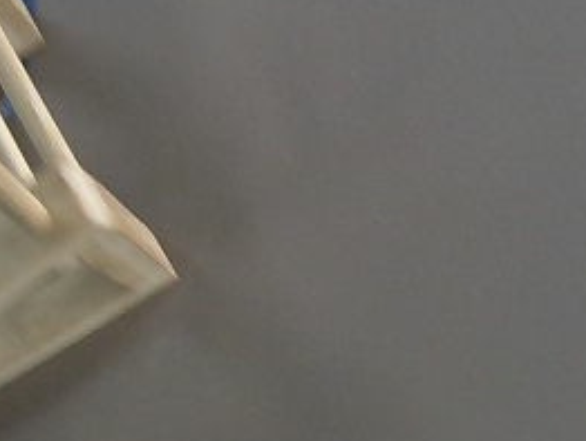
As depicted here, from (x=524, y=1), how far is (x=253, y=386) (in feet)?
0.542

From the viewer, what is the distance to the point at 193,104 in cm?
37.1

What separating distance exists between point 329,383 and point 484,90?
0.379ft

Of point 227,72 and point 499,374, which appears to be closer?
point 499,374

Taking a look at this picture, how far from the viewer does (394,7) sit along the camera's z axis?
374mm

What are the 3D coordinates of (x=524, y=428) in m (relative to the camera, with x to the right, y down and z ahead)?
(0.076, 0.068, 0.336)

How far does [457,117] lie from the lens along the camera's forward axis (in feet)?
1.191

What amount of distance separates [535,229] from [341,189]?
68 millimetres

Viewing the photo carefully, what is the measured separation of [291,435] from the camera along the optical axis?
1.118ft

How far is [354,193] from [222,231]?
47 millimetres

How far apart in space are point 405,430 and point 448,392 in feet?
0.062

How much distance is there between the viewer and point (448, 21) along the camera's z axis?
1.218 feet

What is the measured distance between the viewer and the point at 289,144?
0.365 m

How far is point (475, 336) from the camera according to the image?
0.344 meters

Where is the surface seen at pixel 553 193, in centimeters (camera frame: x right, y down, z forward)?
(8.9, -0.9, 35.4)

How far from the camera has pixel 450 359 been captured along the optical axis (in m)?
0.343

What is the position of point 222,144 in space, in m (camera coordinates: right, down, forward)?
(-0.024, -0.026, 0.367)

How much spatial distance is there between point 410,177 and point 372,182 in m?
0.013

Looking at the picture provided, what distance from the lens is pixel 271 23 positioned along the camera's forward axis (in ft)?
1.234
